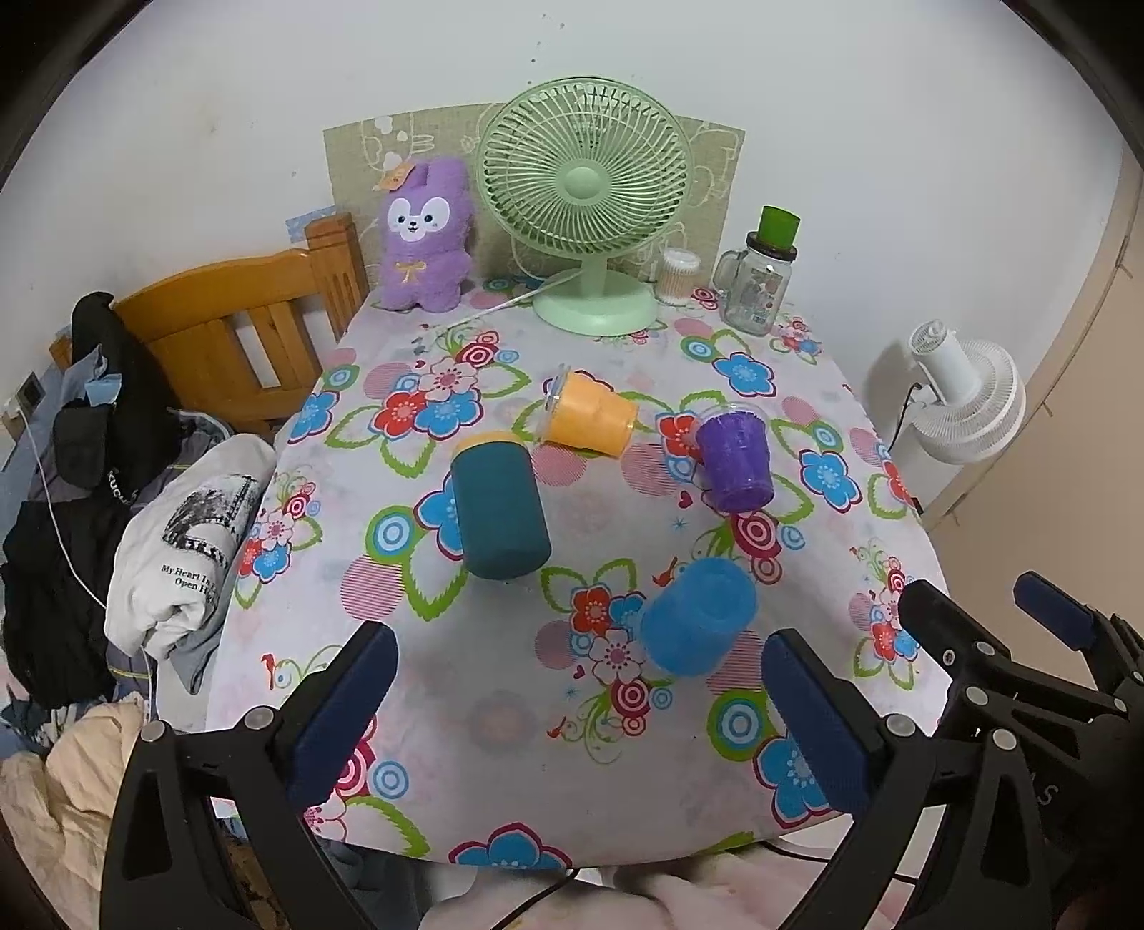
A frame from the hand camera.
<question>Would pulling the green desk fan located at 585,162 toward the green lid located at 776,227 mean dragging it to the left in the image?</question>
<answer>no</answer>
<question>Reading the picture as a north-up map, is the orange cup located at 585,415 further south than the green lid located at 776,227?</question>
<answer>yes</answer>
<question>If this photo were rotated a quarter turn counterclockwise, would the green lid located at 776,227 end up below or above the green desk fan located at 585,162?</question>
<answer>above</answer>
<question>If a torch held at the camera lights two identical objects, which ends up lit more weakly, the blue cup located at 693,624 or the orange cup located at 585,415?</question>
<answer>the orange cup</answer>
